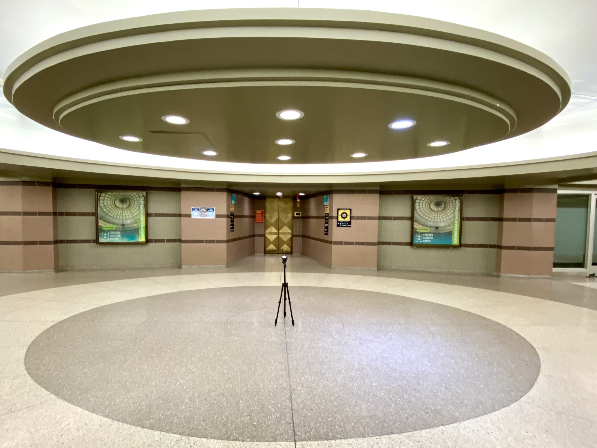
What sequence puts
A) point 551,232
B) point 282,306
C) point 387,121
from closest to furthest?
1. point 387,121
2. point 282,306
3. point 551,232

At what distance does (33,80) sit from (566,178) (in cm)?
1162

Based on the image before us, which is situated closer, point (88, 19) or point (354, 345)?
point (88, 19)

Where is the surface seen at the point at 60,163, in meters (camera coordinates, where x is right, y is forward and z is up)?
(-6.10, 7.10, 1.55)

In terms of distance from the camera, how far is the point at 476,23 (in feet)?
10.8

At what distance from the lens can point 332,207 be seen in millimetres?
10777

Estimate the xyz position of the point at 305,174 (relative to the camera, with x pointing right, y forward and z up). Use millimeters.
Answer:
(202, 9620, 1619)

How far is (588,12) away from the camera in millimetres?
3106

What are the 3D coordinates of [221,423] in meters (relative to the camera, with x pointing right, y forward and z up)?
(-0.66, 2.35, -1.68)

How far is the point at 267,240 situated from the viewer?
14.9m

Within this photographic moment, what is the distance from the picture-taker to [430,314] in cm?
562

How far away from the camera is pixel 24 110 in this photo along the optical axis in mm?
3496

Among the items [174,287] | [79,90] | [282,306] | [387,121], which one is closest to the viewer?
[79,90]

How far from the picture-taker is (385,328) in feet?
15.5

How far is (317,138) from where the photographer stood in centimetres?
488

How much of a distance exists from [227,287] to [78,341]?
3777 millimetres

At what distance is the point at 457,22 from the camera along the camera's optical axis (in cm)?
343

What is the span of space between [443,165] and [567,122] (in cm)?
290

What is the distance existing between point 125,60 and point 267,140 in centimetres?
261

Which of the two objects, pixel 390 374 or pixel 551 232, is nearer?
pixel 390 374

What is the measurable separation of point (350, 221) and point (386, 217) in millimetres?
1401

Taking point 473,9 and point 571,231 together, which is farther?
point 571,231

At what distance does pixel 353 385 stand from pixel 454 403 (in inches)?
36.4
